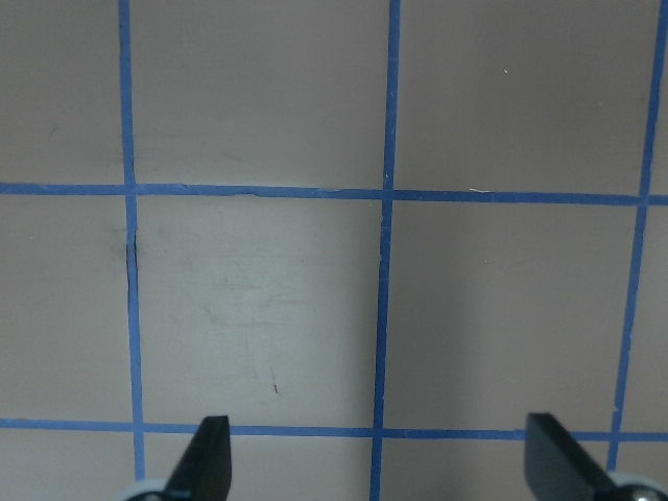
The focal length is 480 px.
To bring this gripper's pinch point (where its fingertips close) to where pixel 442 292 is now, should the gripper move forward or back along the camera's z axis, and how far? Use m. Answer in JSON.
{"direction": "forward", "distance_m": 0.306}

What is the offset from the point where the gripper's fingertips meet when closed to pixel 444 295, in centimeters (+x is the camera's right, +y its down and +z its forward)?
(9.0, -1.4, 30.6)

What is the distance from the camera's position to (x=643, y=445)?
49.0 centimetres

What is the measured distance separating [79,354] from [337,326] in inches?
10.06

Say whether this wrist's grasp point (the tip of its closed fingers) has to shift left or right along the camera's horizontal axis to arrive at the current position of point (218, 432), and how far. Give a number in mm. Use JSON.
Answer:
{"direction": "left", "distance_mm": 45}

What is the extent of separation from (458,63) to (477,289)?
0.692 feet

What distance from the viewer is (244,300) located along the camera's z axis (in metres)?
0.467

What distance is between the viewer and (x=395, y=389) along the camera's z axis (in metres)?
0.481

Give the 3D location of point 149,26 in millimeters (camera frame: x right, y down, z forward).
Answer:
(-169, -200, 431)

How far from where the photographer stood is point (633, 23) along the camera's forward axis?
0.431 metres

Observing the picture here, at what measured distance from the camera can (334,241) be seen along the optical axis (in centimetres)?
45.9

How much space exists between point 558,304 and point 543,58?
0.230 m

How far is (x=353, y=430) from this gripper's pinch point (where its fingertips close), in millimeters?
349

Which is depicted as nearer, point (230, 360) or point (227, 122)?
point (227, 122)

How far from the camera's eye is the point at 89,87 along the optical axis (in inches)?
17.26

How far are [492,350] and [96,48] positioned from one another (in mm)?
465

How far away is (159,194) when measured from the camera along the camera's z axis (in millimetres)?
452

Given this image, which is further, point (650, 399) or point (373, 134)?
point (650, 399)

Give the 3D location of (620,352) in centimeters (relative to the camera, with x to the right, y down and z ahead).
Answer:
(27.8, 10.1, 47.5)

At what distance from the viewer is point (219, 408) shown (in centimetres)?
48.3

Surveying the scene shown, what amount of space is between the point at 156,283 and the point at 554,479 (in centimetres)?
41.2

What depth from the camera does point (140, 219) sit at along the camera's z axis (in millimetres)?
456

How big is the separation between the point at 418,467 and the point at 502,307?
185 mm

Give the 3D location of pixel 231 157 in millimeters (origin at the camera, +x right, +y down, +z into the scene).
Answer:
(-100, -86, 448)
